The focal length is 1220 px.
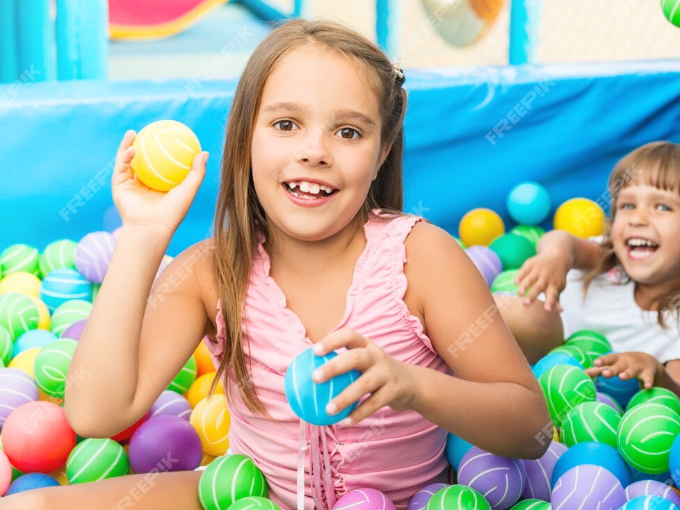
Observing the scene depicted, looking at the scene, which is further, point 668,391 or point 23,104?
point 23,104

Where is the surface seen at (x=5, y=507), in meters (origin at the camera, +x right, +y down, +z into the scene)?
(-0.40, 0.30, 1.46)

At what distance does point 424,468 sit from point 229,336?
11.7 inches

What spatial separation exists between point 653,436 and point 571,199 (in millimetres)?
993

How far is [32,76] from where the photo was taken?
356cm

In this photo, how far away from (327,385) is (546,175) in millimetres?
1528

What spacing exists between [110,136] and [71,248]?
0.73 ft

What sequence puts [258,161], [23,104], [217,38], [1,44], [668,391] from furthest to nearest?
[217,38], [1,44], [23,104], [668,391], [258,161]

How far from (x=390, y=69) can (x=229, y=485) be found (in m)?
0.53

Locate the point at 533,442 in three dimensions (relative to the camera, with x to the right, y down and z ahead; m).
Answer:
(0.23, 0.22, 1.47)

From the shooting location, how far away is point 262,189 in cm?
140

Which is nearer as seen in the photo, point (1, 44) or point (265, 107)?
point (265, 107)

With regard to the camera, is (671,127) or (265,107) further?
(671,127)

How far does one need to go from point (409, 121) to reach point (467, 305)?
989 millimetres

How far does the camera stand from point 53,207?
7.61 ft

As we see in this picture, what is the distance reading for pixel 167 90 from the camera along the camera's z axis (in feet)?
7.49

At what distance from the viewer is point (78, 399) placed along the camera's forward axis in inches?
56.5

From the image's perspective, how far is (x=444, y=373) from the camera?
1.47m

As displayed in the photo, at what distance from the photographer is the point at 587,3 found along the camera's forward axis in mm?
6312

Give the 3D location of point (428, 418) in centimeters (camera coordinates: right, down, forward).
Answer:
(9, 17, 132)

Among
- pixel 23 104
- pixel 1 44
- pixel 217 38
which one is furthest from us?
pixel 217 38

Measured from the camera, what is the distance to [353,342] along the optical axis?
3.96ft

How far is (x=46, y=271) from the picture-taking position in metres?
2.28
